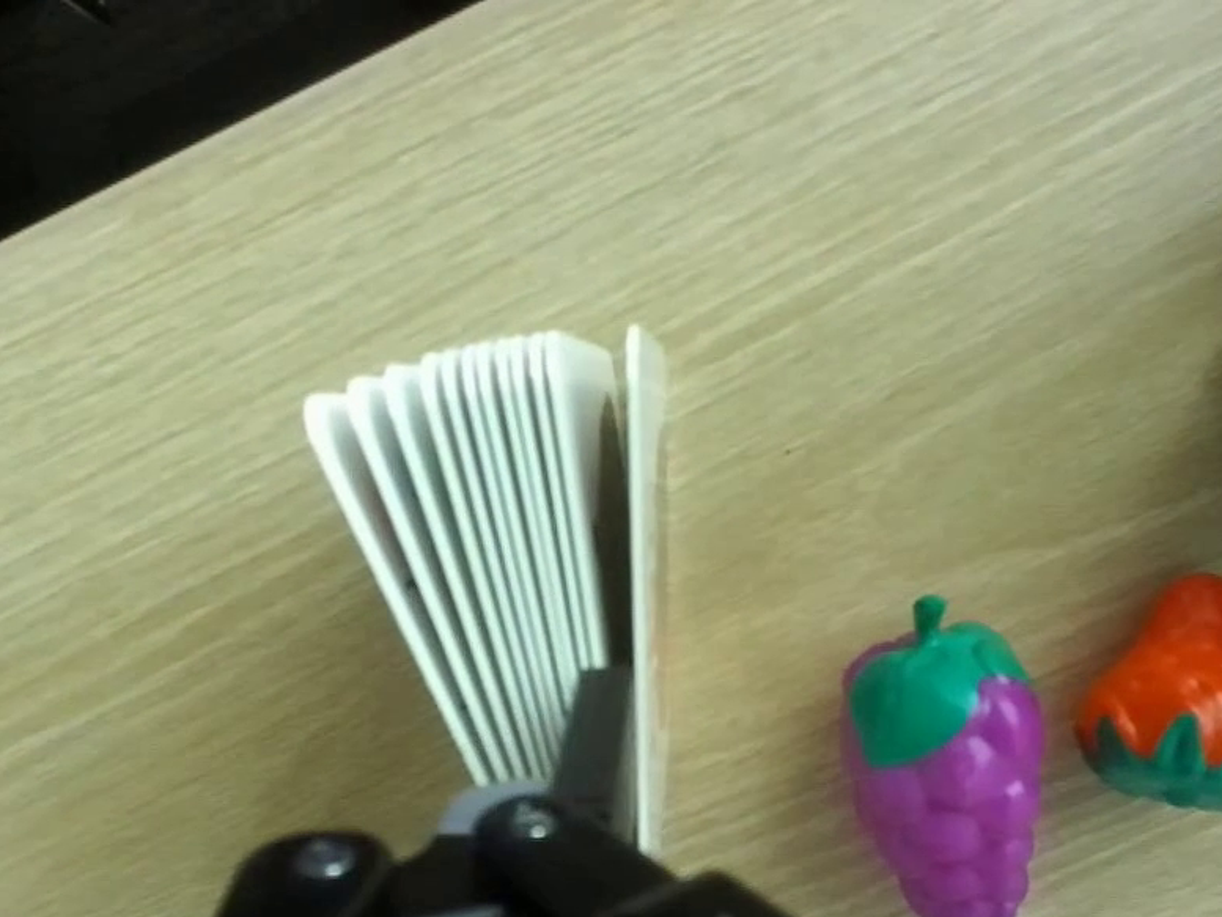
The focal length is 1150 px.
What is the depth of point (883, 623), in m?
0.270
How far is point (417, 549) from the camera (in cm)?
16.1
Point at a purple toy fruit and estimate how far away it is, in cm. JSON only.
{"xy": [945, 733], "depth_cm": 22.7}
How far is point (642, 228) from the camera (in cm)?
25.3
